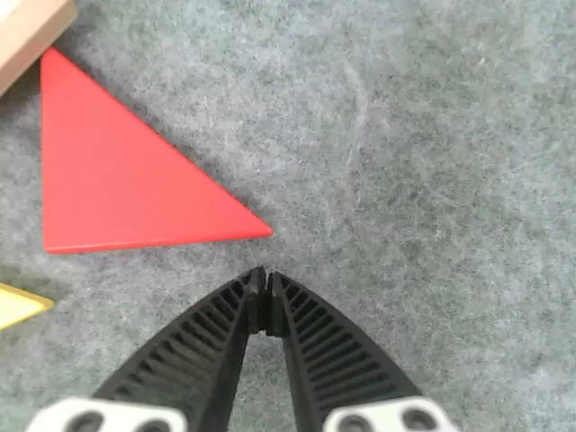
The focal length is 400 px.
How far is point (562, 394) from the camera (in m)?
0.147
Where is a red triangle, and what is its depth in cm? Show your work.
Pixel: (117, 170)
Endpoints: (66, 253), (162, 138)
Apparent size = √((162 - 66)² + (253 - 138)²) = 150 px
Actual size ≈ 4.4 cm
Depth = focal length × actual size / apparent size = 400 × 4.4 / 150 = 11.7 cm
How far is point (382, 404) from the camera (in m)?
0.074
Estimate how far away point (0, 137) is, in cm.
13.0
